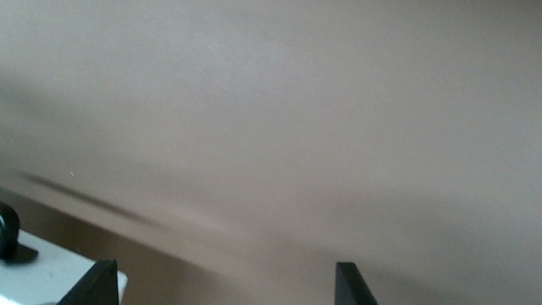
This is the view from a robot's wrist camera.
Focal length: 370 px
Approach-axis distance from fingertips to the handle, please.
1) 0.106 m
2) 0.156 m
3) 0.049 m
4) 0.072 m
1) 0.106 m
How far must the arm move sideways so the gripper is aligned with the handle?
1) left by 0.168 m
2) right by 0.168 m
1) left by 0.168 m
